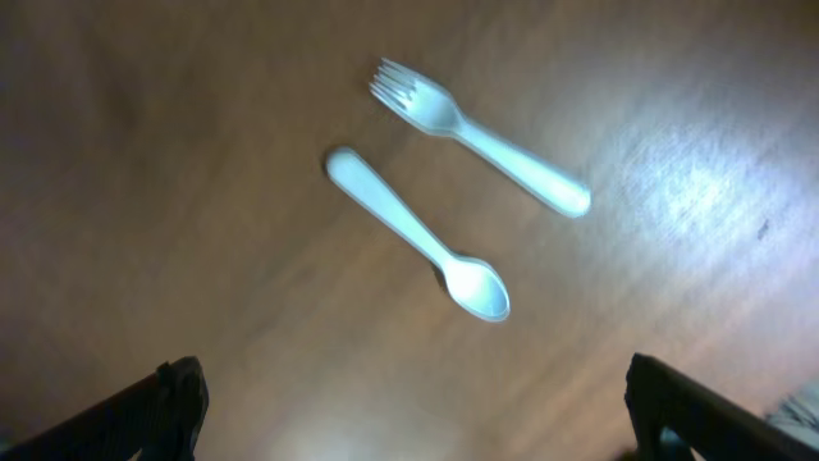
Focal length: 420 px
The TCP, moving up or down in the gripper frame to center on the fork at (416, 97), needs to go 3.9 centimetres up.
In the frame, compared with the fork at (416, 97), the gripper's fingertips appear lower.
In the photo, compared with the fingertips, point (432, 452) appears lower.
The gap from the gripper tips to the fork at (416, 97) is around 19.4 centimetres.
